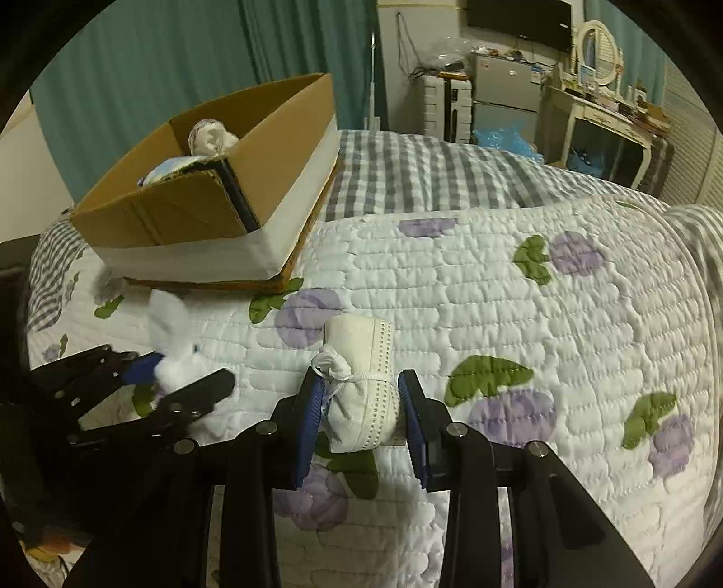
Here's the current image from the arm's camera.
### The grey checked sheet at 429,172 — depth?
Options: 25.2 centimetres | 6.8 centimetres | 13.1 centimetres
25.2 centimetres

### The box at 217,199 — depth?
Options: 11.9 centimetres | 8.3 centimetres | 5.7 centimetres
11.9 centimetres

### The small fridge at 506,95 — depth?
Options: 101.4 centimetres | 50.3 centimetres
101.4 centimetres

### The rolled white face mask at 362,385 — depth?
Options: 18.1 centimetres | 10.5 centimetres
10.5 centimetres

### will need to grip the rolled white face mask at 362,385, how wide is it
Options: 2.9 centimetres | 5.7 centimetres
2.9 centimetres

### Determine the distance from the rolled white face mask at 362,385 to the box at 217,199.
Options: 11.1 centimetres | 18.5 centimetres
11.1 centimetres

